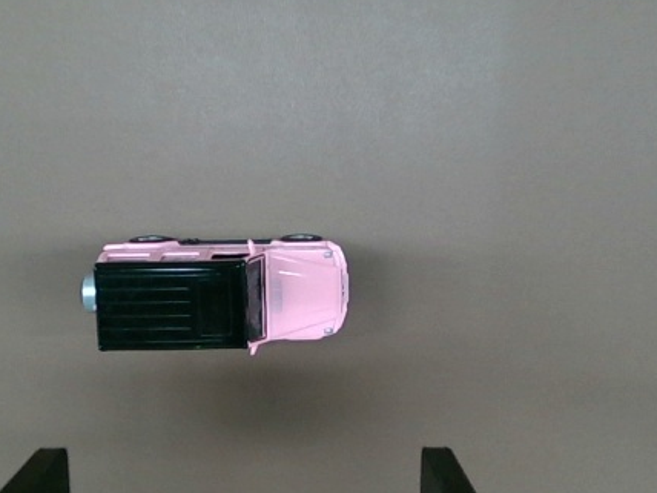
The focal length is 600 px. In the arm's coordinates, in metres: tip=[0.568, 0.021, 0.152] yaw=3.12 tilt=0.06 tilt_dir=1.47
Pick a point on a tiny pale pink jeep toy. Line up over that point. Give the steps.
Tiny pale pink jeep toy: pixel (217, 298)
Spot straight below the gripper: (264, 322)
Gap right in the image ≈ -0.020 m
Gap up in the image ≈ 0.017 m
Image right, in the arm's axes = (cos(yaw), sin(yaw)) = (cos(3.12), sin(3.12)) = (-1.000, 0.022)
Image up, in the arm's axes = (-sin(yaw), cos(yaw)) = (-0.022, -1.000)
Move = gap right × image right + gap up × image up = -0.020 × (-1.000, 0.022) + 0.017 × (-0.022, -1.000) = (0.020, -0.017) m
Target = tip + move = (0.568, 0.021) + (0.020, -0.017) = (0.588, 0.004) m
Length of the move = √(0.020² + (-0.017)²) = 0.026 m
Lined up before moving (within 0.02 m)? 0.026 ≥ 0.02, so no
